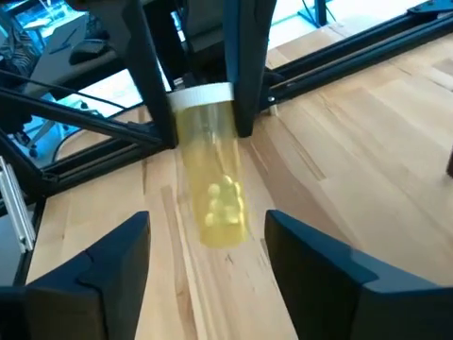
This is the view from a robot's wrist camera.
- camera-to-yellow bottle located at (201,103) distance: 11.8 centimetres
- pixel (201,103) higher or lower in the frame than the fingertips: higher
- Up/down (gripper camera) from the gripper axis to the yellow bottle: up
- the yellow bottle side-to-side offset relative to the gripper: left: 0.4 centimetres
